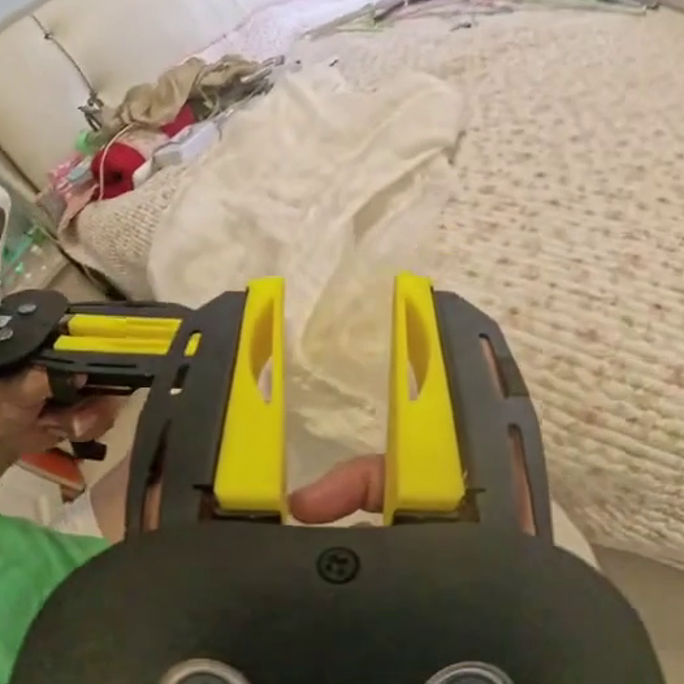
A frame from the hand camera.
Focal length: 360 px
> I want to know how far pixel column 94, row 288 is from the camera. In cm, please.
About 109.2 centimeters from the camera.
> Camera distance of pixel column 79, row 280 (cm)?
Its depth is about 103.0 centimeters.
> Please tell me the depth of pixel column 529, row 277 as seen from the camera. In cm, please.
About 26.9 centimeters.
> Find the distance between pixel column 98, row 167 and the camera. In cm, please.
Close to 78.2 centimeters.
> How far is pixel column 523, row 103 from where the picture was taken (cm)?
41.5 centimeters.
